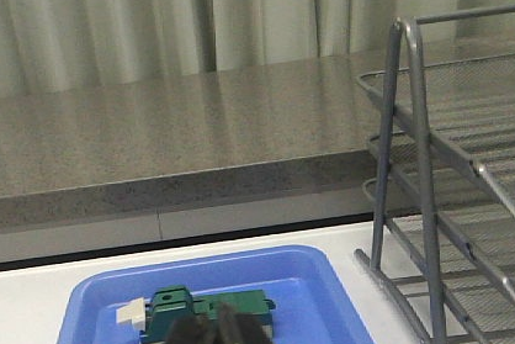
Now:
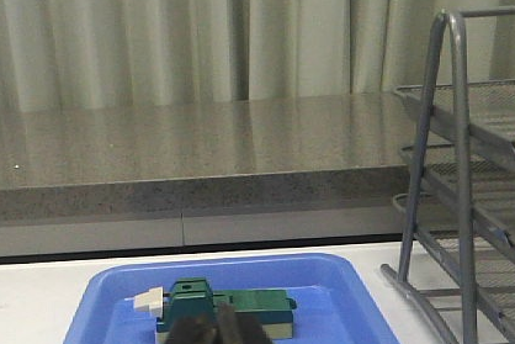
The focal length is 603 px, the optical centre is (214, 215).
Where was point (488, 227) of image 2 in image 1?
[450, 235]
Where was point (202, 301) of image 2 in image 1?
[183, 312]
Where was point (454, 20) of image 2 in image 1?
[409, 28]
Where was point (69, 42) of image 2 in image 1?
[28, 24]
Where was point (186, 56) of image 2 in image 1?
[150, 29]
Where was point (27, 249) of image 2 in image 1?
[7, 256]
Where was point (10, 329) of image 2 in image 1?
out of view
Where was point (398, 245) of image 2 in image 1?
[370, 229]
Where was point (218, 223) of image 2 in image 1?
[194, 217]
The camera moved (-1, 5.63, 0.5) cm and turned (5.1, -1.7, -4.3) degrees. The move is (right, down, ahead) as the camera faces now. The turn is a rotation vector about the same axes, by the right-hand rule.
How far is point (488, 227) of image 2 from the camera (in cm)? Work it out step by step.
Same point in image 1: (450, 235)
Lens distortion: small
With the camera's turn undone = (450, 235) rotated by (-5.1, 1.7, 4.3) degrees = (469, 308)
Shift in y = 308 - 227 = 81 px
Pixels from centre = 308 - 215 = 93 px
Depth = (focal length * move down - pixels from centre * move ahead) / shift = (603 * 5.63 - 93 * 0.5) / 81 = (3394.89 - 46.5) / 81 = 3348.39 / 81 = 41.3 cm
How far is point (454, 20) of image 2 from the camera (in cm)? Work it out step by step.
Same point in image 1: (409, 28)
Lens distortion: small
With the camera's turn undone = (409, 28) rotated by (-5.1, 1.7, 4.3) degrees = (436, 99)
Shift in y = 99 - 20 = 79 px
Pixels from centre = 99 - 215 = -116 px
Depth = (focal length * move down - pixels from centre * move ahead) / shift = (603 * 5.63 - (-116) * 0.5) / 79 = (3394.89 - (-58)) / 79 = 3452.89 / 79 = 43.7 cm
